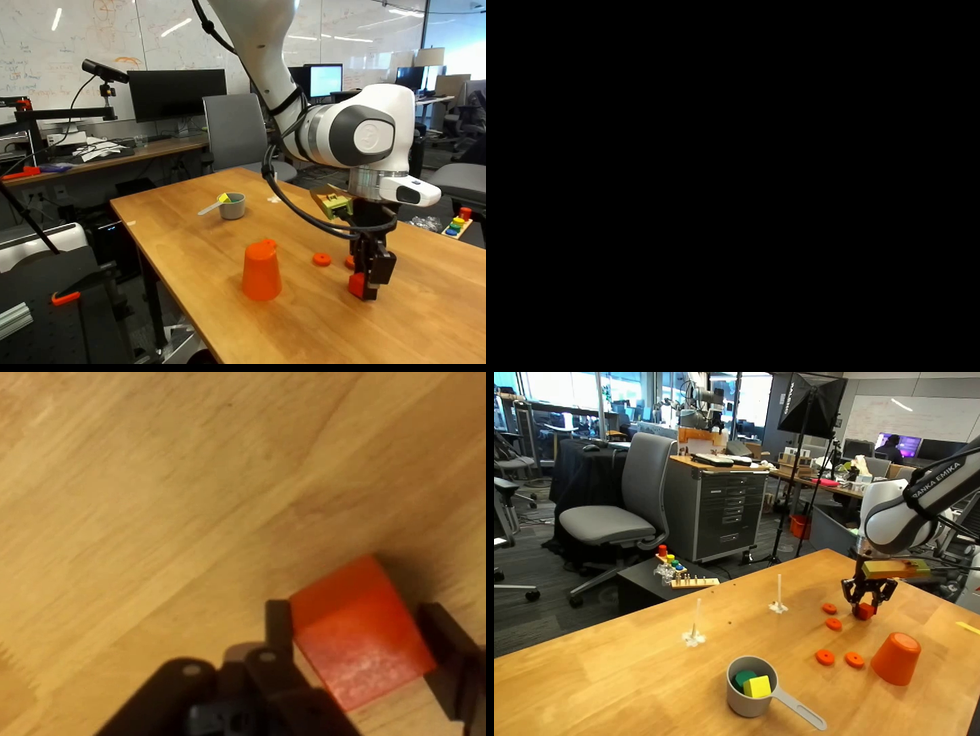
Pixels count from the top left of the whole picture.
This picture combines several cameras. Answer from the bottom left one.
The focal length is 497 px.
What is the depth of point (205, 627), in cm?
18.7
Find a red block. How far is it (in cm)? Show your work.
Location: (359, 638)
Edges: (325, 577), (389, 691)
Span in pixels = √((389 - 325)² + (691 - 577)²) = 131 px
Physical span ≈ 4.1 cm
Depth = focal length · physical span / span in pixels = 497 · 4.1 / 131 = 15.6 cm
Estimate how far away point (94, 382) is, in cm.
17.0
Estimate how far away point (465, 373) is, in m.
0.151
